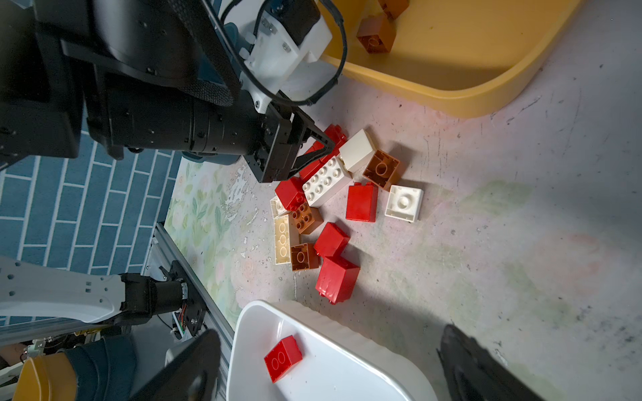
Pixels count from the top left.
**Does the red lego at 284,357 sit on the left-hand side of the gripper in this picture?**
yes

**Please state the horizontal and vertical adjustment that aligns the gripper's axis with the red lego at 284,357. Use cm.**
It's 5 cm left and 21 cm down.

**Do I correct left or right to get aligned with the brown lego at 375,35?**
The brown lego at 375,35? right.

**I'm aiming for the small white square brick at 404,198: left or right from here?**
Right, as far as I can tell.

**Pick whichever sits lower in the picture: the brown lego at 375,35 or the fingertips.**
The fingertips are lower in the picture.

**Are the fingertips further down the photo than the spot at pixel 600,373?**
No.

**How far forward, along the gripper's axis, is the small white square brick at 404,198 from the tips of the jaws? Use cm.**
Around 15 cm to go.

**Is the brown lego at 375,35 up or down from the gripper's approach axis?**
Move up.

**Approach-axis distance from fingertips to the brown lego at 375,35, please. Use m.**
0.25 m ahead.

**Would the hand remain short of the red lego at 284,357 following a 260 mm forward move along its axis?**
no

